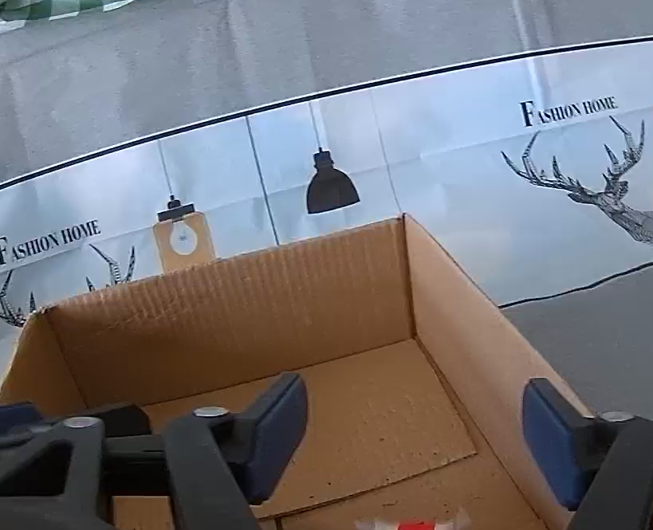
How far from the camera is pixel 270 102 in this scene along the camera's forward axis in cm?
62.1

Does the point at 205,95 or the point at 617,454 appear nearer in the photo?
the point at 617,454

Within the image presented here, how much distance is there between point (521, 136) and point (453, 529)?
0.485m

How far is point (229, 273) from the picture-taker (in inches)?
15.98

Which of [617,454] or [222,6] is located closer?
[617,454]

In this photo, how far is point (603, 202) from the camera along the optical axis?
0.616 meters

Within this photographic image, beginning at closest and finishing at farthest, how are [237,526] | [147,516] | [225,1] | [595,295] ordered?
[237,526]
[147,516]
[595,295]
[225,1]

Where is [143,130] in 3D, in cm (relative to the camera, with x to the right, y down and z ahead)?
(-19.9, -14.1, 60.8)

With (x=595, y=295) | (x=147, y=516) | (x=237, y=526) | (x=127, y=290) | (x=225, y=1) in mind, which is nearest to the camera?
(x=237, y=526)

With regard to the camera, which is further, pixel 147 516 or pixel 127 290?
pixel 127 290

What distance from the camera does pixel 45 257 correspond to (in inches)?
24.31

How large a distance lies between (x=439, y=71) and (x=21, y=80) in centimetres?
47.0

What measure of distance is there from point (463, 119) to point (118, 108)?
38.2cm

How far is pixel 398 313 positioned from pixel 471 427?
0.376 ft

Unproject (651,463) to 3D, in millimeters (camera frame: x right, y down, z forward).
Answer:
(45, 29, 73)

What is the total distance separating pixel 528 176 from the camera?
651 mm

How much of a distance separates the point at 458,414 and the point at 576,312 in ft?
0.592

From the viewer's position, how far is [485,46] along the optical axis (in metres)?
0.630

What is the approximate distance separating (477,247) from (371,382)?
24.2 centimetres

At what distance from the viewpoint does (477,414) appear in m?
0.344

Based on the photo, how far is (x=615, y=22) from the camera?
2.083ft

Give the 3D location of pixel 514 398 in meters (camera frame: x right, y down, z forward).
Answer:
(0.092, 0.067, 0.279)

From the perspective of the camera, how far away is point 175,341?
1.384 feet
